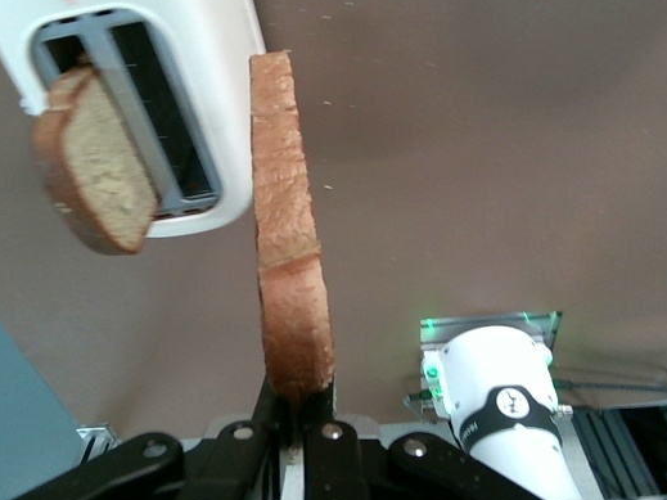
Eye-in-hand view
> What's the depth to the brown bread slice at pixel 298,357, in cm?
13 cm
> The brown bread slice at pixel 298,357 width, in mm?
15 mm
